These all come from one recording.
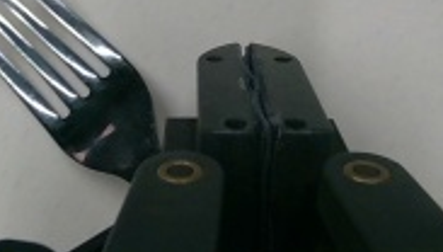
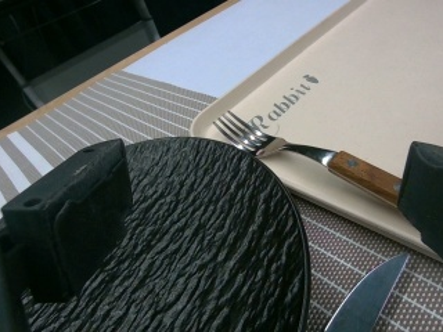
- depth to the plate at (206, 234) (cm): 16.0
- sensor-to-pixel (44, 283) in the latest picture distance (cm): 6.7
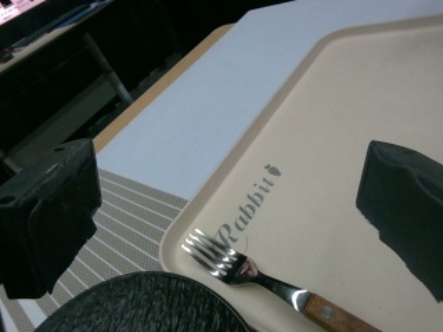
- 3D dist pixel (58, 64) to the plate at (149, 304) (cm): 184.2
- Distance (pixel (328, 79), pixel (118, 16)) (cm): 175.7
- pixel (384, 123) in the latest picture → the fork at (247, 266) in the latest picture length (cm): 17.1
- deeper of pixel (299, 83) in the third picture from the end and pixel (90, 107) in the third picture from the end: pixel (90, 107) in the third picture from the end
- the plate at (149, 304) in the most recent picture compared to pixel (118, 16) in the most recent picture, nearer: plate at (149, 304) in the most recent picture
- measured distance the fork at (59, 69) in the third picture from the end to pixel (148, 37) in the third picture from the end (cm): 2.2
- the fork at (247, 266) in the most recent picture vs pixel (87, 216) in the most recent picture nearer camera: pixel (87, 216) in the most recent picture
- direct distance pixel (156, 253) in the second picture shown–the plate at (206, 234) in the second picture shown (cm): 2.9
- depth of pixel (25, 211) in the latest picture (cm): 6.2
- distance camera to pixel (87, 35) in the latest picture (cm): 167.2
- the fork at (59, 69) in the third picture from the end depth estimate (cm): 12.0
